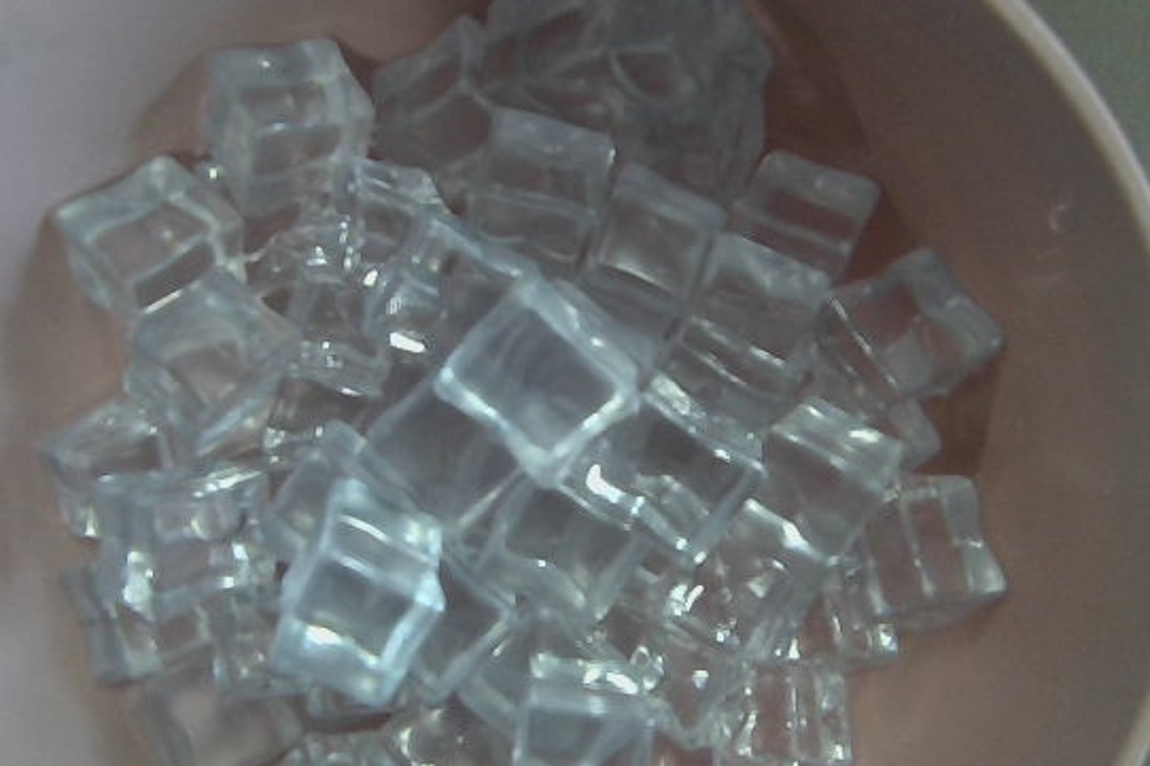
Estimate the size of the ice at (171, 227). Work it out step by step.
Actual size: about 2.9 cm
Edges: (73, 269), (227, 204)
Size in the image = sqrt((227 - 73)^2 + (269 - 204)^2) = 167 px
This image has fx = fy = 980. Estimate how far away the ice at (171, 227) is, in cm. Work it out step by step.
Distance = focal length * actual size / size in the image = 980 * 2.9 / 167 = 17.0 cm
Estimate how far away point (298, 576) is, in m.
0.149
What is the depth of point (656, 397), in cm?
16.8
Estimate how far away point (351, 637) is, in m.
0.146
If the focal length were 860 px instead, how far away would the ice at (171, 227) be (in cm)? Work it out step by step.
Distance = focal length * actual size / size in the image = 860 * 2.9 / 167 = 14.9 cm
